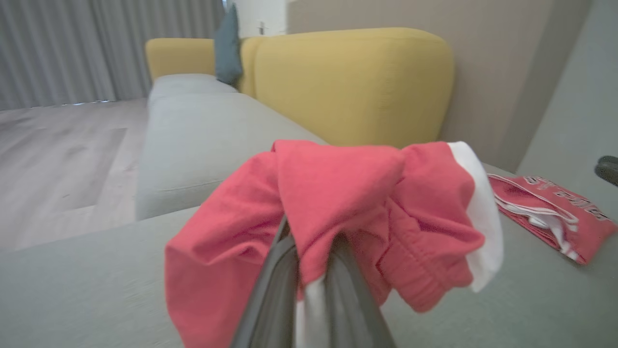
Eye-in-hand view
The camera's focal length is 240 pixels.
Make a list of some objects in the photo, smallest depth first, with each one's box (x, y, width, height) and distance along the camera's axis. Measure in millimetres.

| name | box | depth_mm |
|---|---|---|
| folded red shirt | [488, 174, 129, 90] | 313 |
| blue cushion | [214, 4, 29, 82] | 1649 |

